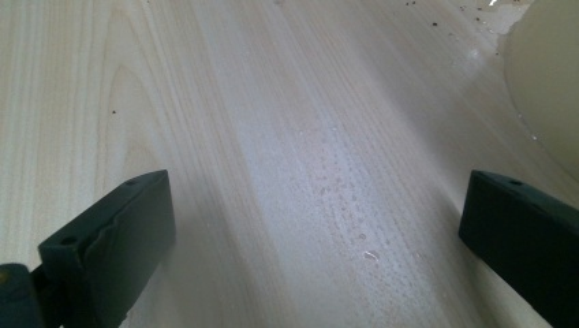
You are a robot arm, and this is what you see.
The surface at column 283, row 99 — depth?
Around 12.2 centimetres.
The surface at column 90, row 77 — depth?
Around 12.9 centimetres.
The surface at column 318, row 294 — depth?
Around 8.9 centimetres.
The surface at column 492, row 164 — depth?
Around 10.8 centimetres.
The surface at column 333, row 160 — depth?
Around 10.9 centimetres.
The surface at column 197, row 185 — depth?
Around 10.5 centimetres.
